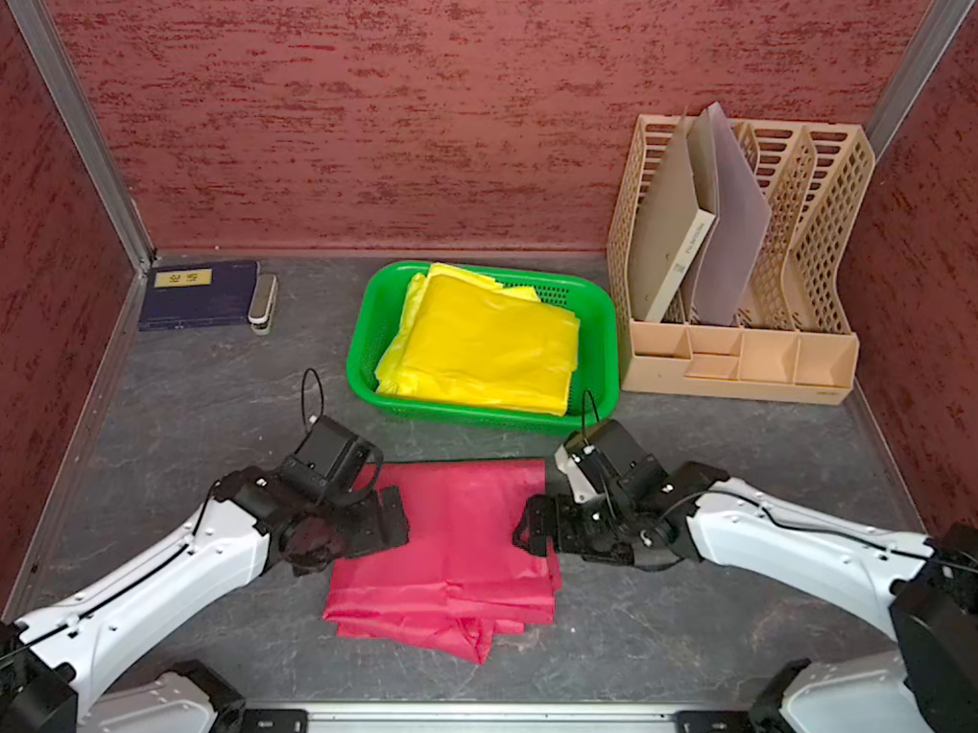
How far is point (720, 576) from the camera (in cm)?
88.2
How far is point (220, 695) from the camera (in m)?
0.66
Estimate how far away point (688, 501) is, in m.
0.60
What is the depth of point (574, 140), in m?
1.08
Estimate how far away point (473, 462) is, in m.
0.97
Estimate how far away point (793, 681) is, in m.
0.66
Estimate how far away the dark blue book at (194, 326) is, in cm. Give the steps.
Physical size ≈ 18.1 cm
Edge pixels: (138, 330), (250, 323)
Size in the image = √((250 - 138)² + (330 - 323)²) = 112 px
Focal length ≈ 700 px
Depth = focal length × physical size / size in the image = 700 × 18.1 / 112 = 113.1 cm
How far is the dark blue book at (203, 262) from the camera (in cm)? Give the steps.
Physical size ≈ 17.9 cm
Edge pixels: (150, 265), (256, 260)
Size in the image = √((256 - 150)² + (265 - 260)²) = 106 px
Depth = focal length × physical size / size in the image = 700 × 17.9 / 106 = 118.2 cm
